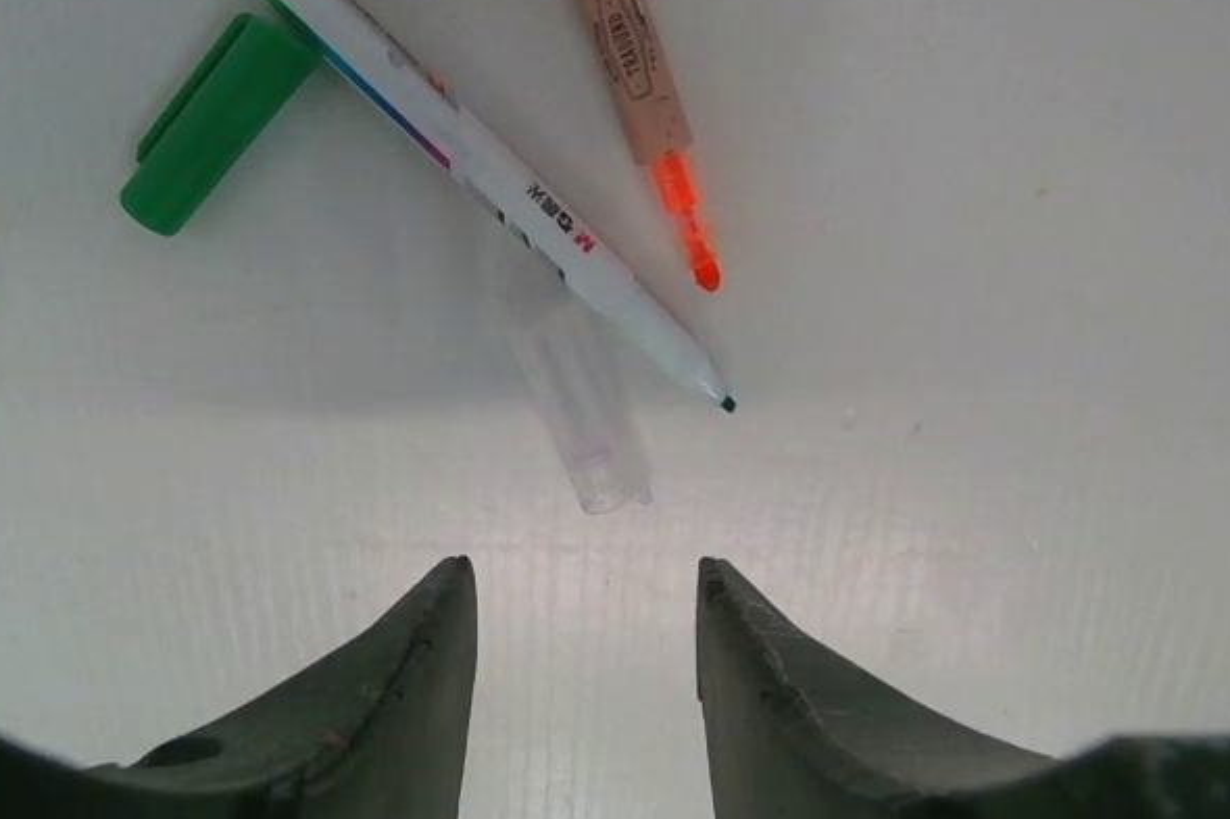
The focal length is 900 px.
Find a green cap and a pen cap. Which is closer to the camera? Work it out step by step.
Green cap: at (255, 67), depth ≈ 14.6 cm
Pen cap: at (561, 349), depth ≈ 17.4 cm
Depths: 14.6 < 17.4
Closer to the camera: green cap
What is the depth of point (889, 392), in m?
0.18
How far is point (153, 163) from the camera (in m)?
0.15
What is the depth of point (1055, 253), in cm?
17.2
